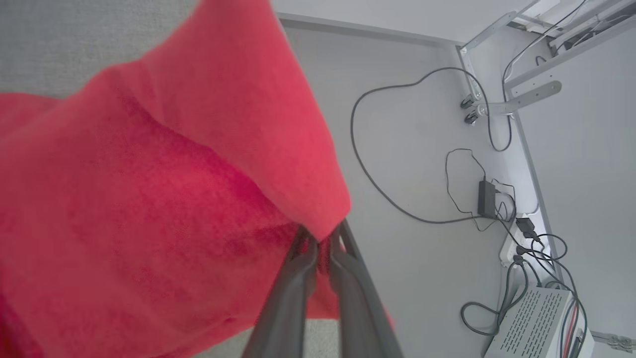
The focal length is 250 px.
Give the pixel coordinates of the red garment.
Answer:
[174,198]

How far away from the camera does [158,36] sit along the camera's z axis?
21.5 cm

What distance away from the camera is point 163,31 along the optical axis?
0.220 meters

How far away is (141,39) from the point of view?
8.26 inches

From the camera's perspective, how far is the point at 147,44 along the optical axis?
0.210 meters

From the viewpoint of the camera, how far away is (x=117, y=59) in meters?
0.196

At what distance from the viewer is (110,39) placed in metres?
0.198

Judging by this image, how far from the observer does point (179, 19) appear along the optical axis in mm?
228
